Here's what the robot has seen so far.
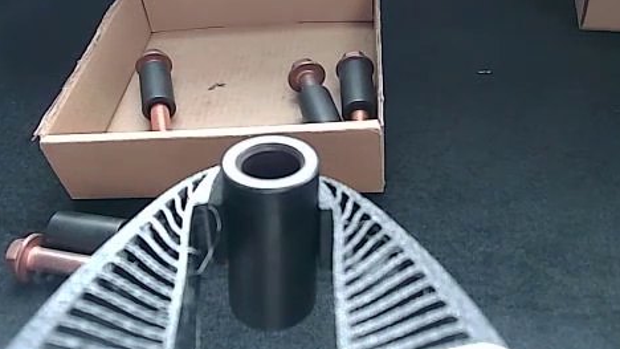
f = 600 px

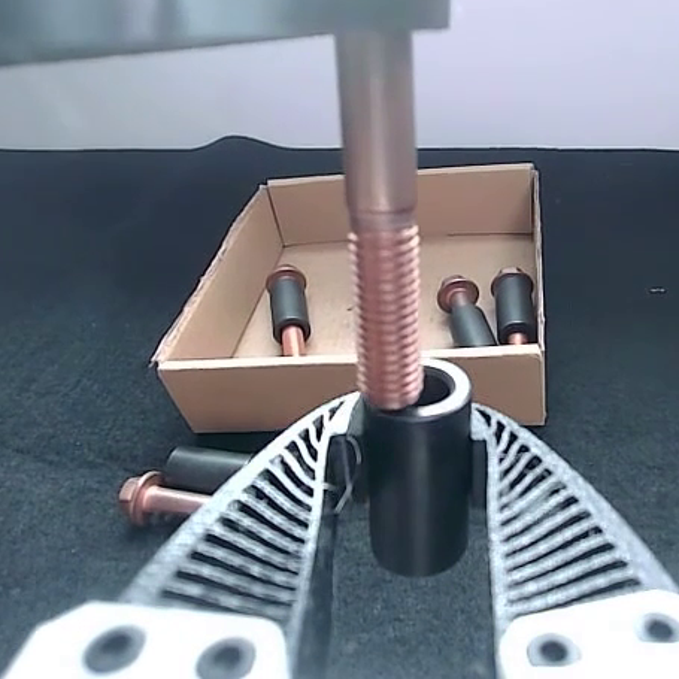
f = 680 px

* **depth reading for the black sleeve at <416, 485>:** 4.6in
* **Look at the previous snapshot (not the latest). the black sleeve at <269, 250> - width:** 0.8in
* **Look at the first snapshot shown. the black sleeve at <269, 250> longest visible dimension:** 1.6in
